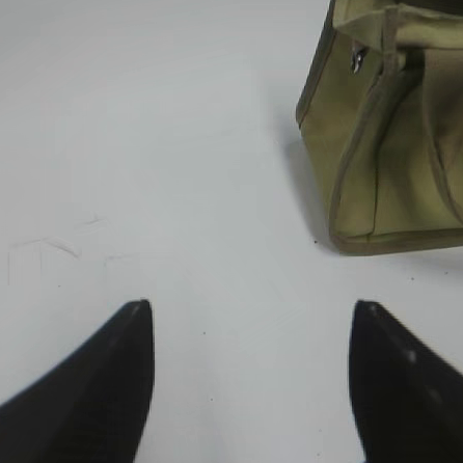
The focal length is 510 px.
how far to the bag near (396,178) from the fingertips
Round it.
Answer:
That's about 26 cm.
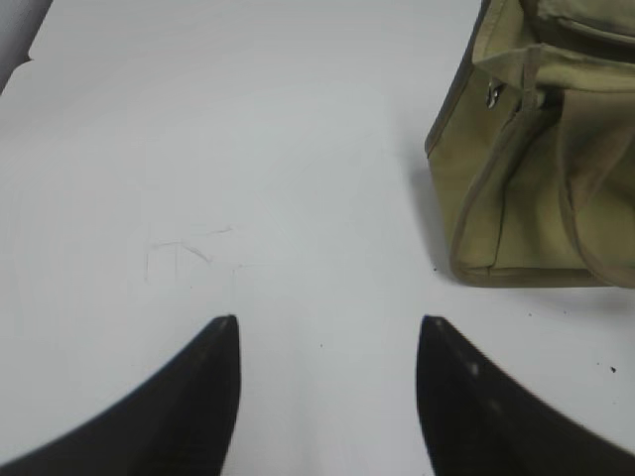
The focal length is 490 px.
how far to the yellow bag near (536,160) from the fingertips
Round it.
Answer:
That's about 24 cm.
